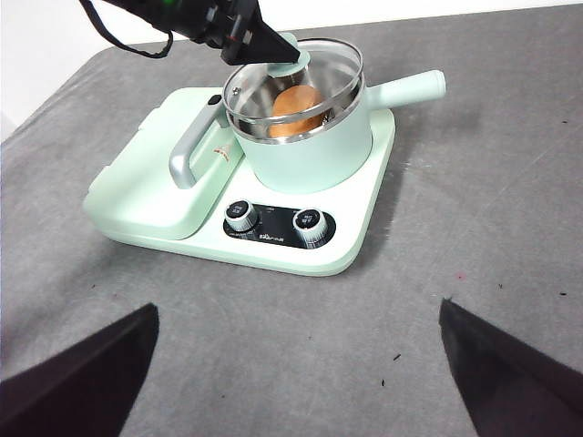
end effector to the tan-brown potato near <296, 108> axial - 34 cm.
distance camera to the steamer near <310, 155> - 43 cm.
lateral gap from the jaws to the steamer near <310, 155> - Right 1 cm.
wrist-cam end effector alignment to the tan-brown potato near <296, 108> - Left 0 cm, up 2 cm.
